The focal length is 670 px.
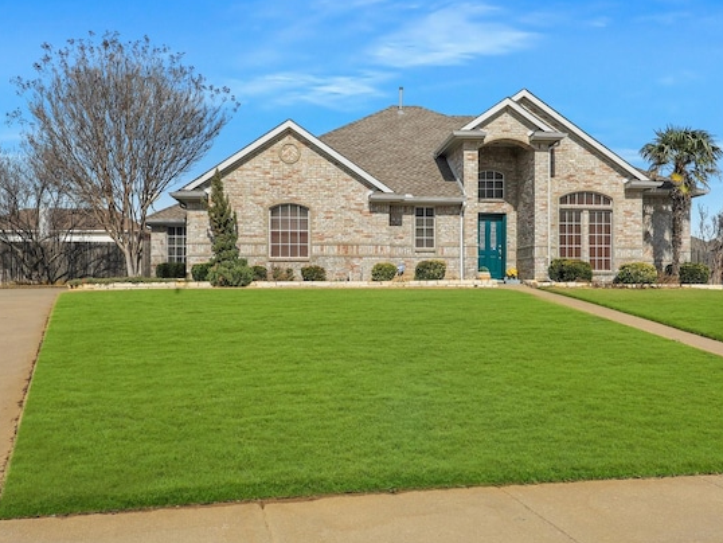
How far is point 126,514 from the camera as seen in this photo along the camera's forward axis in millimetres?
5159

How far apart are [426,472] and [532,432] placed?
1.68 meters

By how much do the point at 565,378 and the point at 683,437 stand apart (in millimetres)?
2279

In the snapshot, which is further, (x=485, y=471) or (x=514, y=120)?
(x=514, y=120)

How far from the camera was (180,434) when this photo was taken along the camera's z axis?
6.77m

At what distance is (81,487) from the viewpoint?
218 inches

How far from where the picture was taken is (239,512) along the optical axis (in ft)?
17.0

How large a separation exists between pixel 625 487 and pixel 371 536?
2.55 m

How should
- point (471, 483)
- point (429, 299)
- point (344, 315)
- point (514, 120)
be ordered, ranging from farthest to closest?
point (514, 120)
point (429, 299)
point (344, 315)
point (471, 483)

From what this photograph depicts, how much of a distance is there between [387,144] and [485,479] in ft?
85.9

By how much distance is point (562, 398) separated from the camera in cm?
833

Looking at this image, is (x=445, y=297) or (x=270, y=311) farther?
(x=445, y=297)

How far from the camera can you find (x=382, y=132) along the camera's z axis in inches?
1267

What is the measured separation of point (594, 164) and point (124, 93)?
1965 centimetres

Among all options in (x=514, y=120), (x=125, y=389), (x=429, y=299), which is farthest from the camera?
(x=514, y=120)

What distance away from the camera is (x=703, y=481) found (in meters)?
6.04

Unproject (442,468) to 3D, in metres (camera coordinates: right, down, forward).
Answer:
(0.74, 1.80, 6.05)

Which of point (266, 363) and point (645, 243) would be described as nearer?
point (266, 363)

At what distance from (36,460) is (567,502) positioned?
475cm

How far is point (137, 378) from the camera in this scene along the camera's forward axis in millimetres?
8801

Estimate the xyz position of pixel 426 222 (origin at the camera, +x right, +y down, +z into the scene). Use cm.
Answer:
(260, -195, 2664)

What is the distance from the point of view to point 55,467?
19.5ft

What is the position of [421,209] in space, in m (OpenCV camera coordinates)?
(2.39, -2.49, 26.64)
